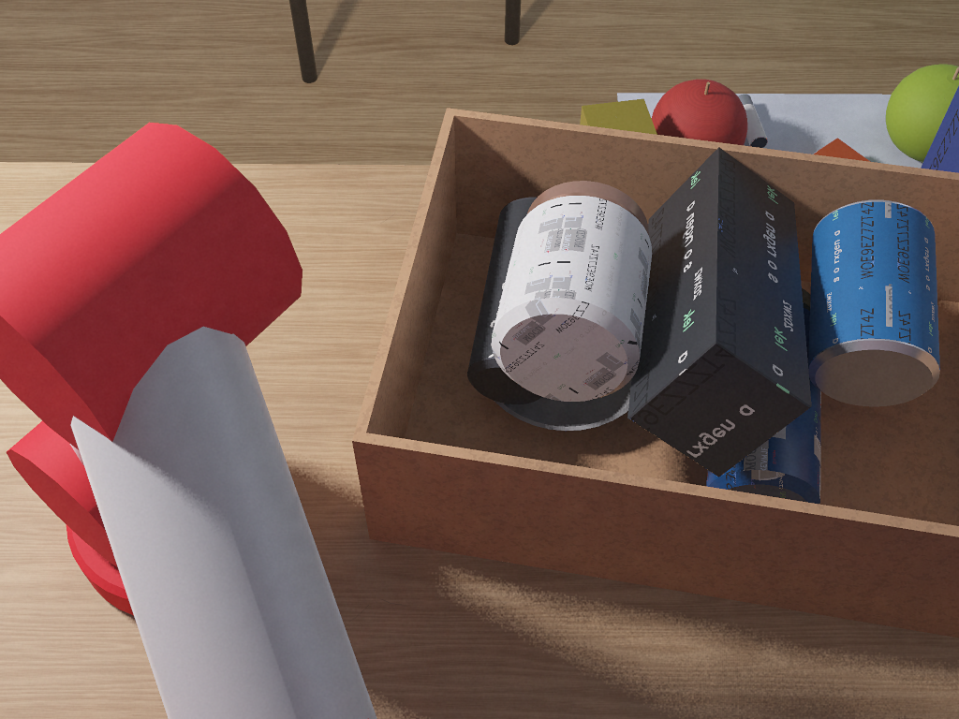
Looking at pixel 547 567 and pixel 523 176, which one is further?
pixel 523 176

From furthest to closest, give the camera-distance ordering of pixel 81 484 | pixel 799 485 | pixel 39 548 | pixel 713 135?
1. pixel 713 135
2. pixel 39 548
3. pixel 799 485
4. pixel 81 484

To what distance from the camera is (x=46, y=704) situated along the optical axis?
0.630 m

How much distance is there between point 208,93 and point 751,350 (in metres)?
1.602

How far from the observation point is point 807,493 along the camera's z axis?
2.115ft

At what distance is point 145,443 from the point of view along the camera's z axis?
0.399 m

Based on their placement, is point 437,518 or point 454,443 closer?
point 437,518

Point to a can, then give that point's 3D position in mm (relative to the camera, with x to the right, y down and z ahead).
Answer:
[874, 304], at (229, -32, 644)

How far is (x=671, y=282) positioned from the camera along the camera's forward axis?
65.6 centimetres

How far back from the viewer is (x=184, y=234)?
409 millimetres

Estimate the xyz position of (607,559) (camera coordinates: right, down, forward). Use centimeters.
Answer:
(7.5, 11.7, 65.2)

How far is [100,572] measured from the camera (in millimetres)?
639

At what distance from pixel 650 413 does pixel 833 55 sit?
1.651m

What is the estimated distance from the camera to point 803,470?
644 millimetres

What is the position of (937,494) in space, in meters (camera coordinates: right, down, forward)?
(0.291, 0.086, 0.704)

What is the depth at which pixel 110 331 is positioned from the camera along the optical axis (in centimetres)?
39.2

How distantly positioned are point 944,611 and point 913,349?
0.150 meters

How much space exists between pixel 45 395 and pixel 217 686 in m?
0.129

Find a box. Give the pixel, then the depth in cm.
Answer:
(722, 318), 57.6 cm
